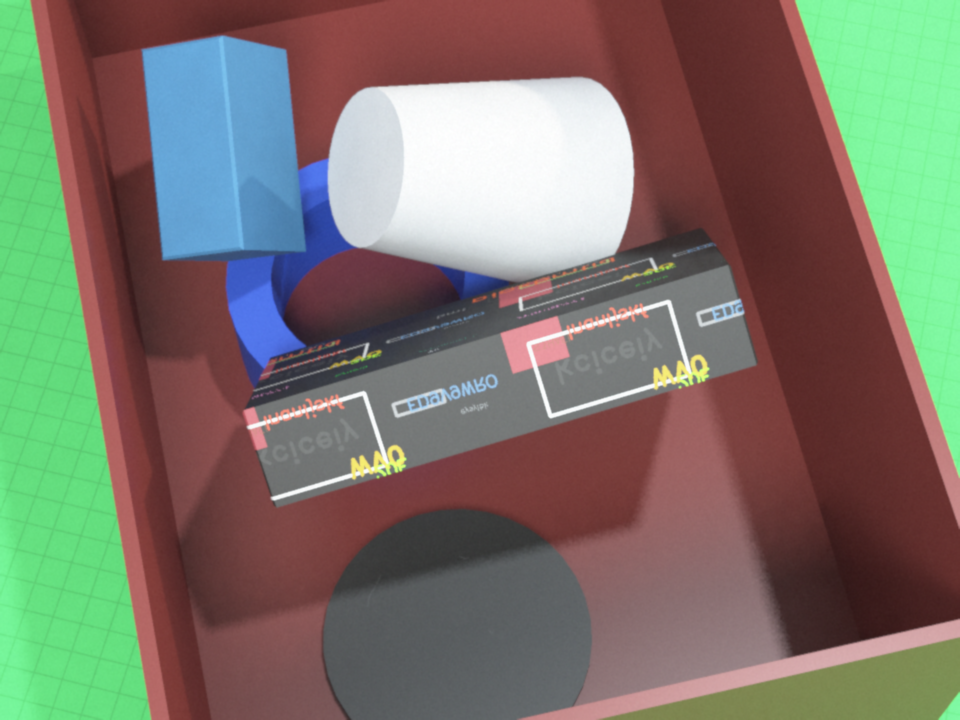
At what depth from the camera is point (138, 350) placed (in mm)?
829

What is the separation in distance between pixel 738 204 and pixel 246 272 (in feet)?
0.67

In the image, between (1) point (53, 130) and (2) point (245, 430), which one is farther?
(2) point (245, 430)

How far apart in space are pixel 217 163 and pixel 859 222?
0.23m

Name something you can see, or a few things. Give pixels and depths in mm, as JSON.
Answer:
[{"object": "box", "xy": [497, 366], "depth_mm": 700}, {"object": "cup", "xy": [484, 174], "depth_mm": 748}]

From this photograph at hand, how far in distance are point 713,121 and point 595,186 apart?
0.431 feet

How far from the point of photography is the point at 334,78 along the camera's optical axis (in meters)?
0.92

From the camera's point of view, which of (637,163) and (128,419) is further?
(637,163)

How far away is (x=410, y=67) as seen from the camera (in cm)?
92.1

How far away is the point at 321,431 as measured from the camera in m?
0.70

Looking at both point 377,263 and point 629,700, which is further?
point 377,263

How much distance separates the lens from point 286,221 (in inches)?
31.63

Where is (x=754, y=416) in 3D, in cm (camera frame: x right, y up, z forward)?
(11.1, -2.3, 85.3)

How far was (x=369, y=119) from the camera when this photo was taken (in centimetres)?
75.8

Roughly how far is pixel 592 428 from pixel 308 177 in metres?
0.15

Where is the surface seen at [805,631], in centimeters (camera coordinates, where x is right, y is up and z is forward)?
(12.6, -10.5, 81.6)

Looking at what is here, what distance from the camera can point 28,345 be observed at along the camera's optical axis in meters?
0.87

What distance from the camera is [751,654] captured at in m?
0.81
